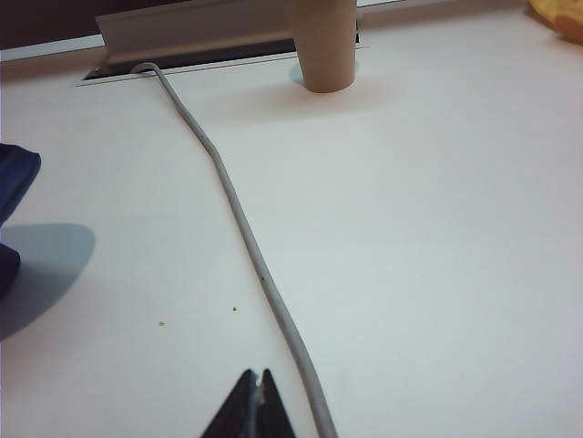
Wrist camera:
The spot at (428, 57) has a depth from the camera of 0.437 meters.
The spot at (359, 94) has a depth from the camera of 0.401 meters.
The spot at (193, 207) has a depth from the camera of 0.311 meters.
